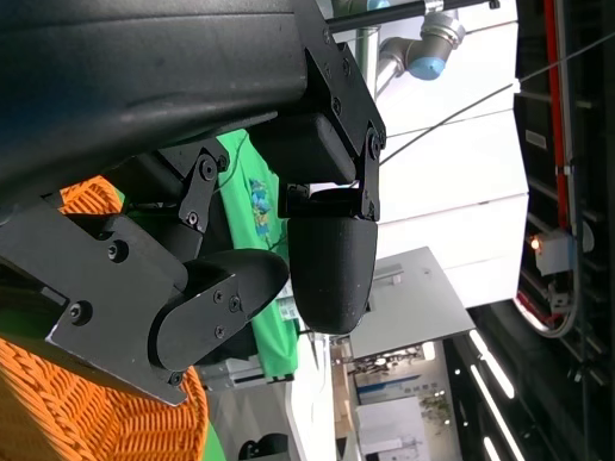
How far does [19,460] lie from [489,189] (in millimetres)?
1976

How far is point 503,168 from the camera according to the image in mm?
1985

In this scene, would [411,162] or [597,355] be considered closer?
[411,162]

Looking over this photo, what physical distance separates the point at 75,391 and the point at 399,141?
5.785ft

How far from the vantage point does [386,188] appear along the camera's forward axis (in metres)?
2.00

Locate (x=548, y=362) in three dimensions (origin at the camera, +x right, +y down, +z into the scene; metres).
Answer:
(2.588, 1.419, 4.929)

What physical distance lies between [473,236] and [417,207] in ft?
1.03

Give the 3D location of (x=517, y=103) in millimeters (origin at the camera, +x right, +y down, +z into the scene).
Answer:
(1972, -1196, 4286)

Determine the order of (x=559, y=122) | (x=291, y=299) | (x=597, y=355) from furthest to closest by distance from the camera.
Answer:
(x=597, y=355) → (x=559, y=122) → (x=291, y=299)

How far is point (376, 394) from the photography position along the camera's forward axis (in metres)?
4.69

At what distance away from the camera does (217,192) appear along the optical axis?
87.9cm

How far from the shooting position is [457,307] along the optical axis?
1.36 m

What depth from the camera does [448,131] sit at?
77.08 inches

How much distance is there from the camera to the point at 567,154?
3563mm

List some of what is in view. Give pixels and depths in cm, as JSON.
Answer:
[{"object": "basket", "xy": [48, 437], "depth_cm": 26.8}]

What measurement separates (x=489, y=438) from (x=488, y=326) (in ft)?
3.93

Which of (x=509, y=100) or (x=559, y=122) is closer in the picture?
(x=509, y=100)

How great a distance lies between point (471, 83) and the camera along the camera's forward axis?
6.132 ft
